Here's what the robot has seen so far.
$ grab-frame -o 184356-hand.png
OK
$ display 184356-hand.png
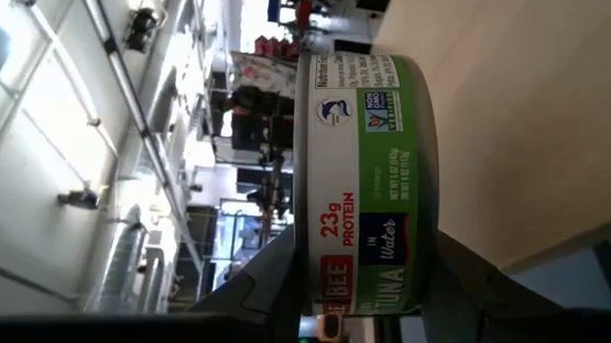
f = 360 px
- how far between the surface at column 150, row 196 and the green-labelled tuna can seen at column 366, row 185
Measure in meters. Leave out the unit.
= 4.51
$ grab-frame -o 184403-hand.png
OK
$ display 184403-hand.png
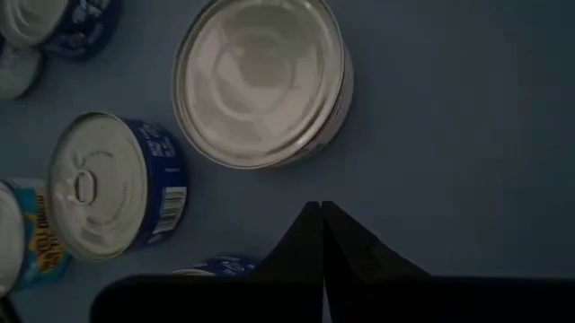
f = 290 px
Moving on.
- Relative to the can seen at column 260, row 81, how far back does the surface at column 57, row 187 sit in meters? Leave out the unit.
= 0.04
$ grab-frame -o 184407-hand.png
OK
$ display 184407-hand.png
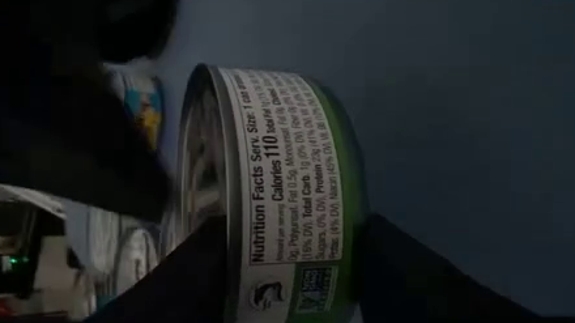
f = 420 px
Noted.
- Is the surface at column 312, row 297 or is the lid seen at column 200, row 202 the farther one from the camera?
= lid seen at column 200, row 202
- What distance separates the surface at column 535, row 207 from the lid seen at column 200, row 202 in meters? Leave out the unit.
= 0.10
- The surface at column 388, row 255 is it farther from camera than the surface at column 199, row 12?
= No
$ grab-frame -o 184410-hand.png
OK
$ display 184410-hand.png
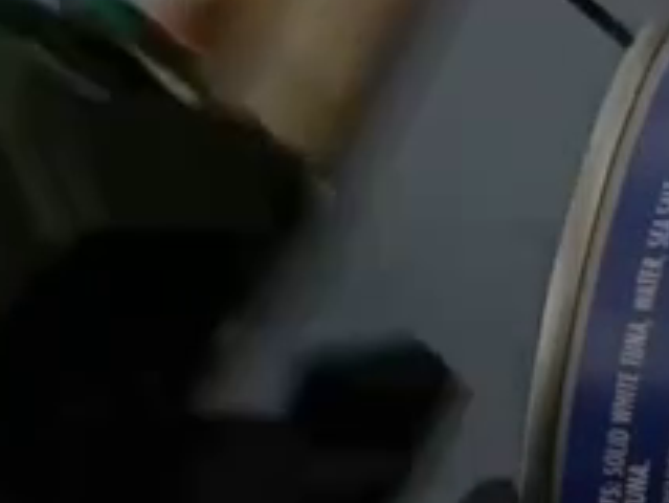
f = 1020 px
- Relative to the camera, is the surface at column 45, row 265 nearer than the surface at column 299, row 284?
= Yes
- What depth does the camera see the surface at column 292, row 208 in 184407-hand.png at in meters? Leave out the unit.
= 0.09
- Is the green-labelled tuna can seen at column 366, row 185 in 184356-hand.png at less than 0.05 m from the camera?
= No
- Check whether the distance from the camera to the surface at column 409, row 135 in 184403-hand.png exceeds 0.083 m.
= Yes
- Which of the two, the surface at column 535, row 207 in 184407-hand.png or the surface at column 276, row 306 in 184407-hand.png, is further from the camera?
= surface at column 535, row 207 in 184407-hand.png
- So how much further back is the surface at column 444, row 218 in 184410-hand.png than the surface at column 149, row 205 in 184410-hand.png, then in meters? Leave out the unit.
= 0.37
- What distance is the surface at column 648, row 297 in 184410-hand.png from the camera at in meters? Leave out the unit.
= 0.09
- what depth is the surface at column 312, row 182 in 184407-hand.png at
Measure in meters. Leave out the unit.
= 0.10
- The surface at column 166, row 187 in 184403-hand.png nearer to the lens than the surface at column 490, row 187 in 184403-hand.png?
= No
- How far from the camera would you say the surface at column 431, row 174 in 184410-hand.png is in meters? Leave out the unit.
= 0.61
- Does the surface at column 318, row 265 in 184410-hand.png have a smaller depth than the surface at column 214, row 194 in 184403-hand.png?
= No
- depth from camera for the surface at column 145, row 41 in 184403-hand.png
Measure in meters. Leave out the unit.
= 0.20
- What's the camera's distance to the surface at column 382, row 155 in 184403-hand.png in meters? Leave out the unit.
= 0.15
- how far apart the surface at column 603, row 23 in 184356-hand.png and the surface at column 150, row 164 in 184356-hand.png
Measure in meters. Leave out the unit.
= 4.55
